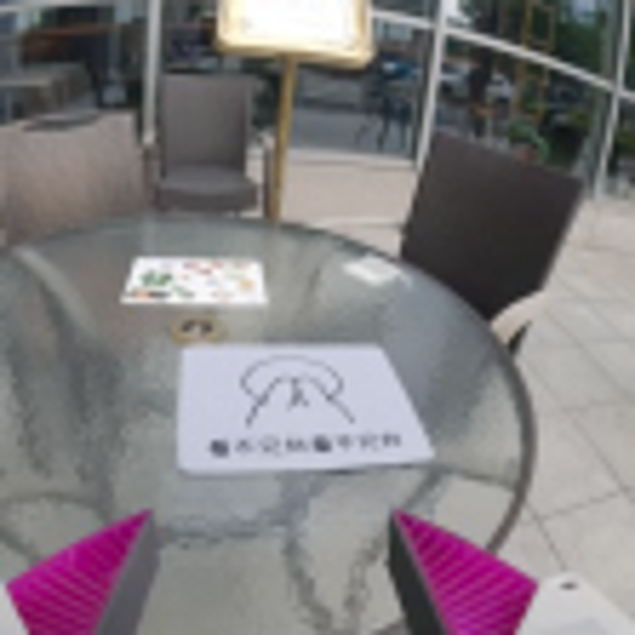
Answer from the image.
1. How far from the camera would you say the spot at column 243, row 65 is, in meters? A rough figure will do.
2.8
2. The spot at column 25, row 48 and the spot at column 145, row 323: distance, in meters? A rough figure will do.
3.0
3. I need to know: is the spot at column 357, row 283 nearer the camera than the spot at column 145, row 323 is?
no
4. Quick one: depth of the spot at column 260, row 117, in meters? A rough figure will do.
3.1
